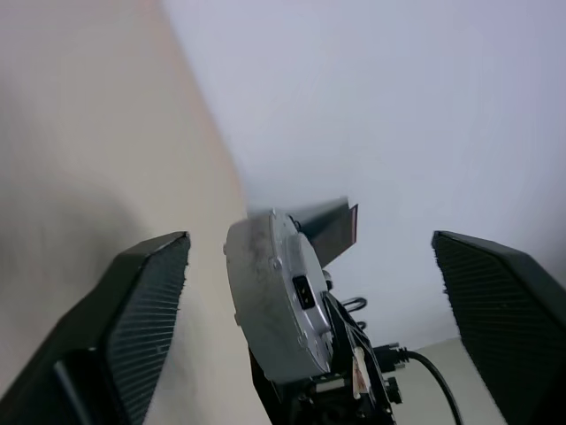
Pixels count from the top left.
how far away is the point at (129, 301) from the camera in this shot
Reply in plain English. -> The point at (129, 301) sits 6.4 cm from the camera.
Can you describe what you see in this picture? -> A grey device with a rounded casing and black cables stands near a pale wall, with two dark ridged gripper fingers at the edges of the view.
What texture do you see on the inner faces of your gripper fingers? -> They have fine parallel ridges.
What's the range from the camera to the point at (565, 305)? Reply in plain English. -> The scene depth at the point at (565, 305) is 6.2 cm.
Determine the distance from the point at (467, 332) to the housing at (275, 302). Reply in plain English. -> Straight-line distance, the point at (467, 332) to the housing at (275, 302): 5.3 cm.
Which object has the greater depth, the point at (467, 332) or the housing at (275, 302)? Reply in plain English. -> Checking the point at (467, 332) against the housing at (275, 302), the farther from the camera turns out to be the housing at (275, 302).
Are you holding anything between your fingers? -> No, nothing is gripped.
